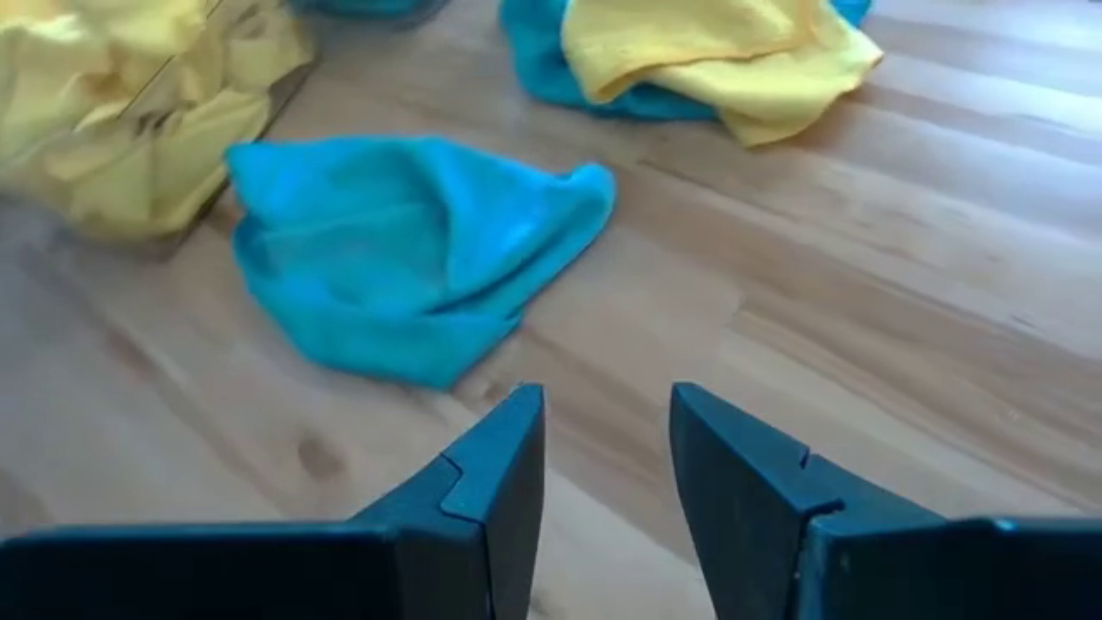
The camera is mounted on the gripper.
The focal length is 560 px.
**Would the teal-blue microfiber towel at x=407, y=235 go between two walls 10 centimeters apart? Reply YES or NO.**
NO

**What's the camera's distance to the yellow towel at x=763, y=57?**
Depth: 32.3 centimeters.

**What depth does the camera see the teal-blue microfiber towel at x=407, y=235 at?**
Approximately 32.7 centimeters.

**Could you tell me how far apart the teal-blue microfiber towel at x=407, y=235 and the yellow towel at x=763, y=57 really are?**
About 23.2 centimeters apart.

